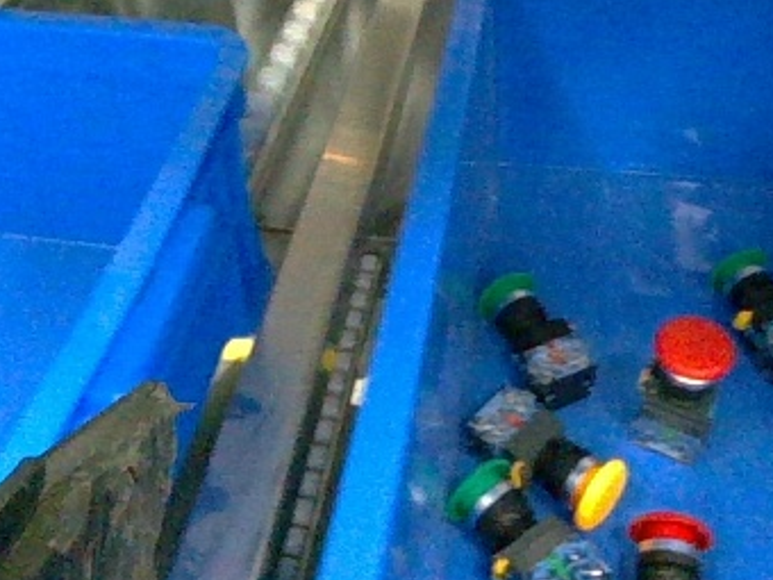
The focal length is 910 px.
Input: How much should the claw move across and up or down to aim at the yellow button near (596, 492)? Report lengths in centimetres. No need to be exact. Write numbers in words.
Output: Five centimetres to the right, twenty-four centimetres down
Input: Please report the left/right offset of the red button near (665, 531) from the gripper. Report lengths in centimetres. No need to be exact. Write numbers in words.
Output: Eight centimetres to the right
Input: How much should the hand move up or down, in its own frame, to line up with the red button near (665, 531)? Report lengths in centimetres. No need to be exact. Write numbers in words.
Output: Twenty-four centimetres down
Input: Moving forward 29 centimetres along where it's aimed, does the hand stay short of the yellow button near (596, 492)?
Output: No
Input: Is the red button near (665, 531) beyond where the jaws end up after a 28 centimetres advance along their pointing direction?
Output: No
